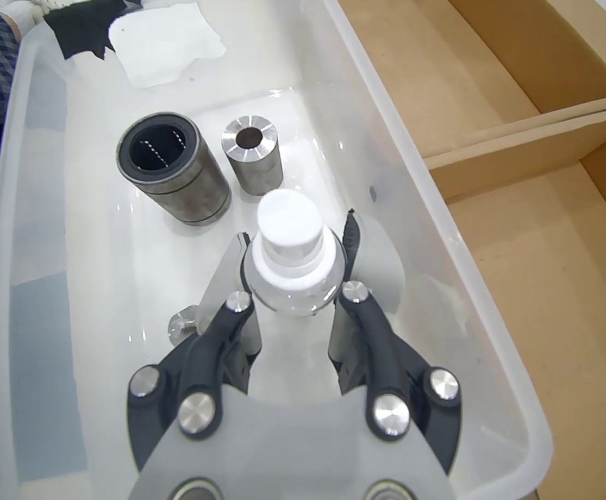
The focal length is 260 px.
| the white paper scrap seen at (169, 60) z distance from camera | 0.19 meters. |
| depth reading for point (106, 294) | 0.20 meters. |
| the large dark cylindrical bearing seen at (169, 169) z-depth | 0.15 meters. |
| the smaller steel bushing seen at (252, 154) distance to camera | 0.17 meters. |
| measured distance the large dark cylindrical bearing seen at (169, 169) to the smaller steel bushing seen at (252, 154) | 0.05 meters. |
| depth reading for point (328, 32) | 0.15 meters. |
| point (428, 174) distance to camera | 0.11 meters. |
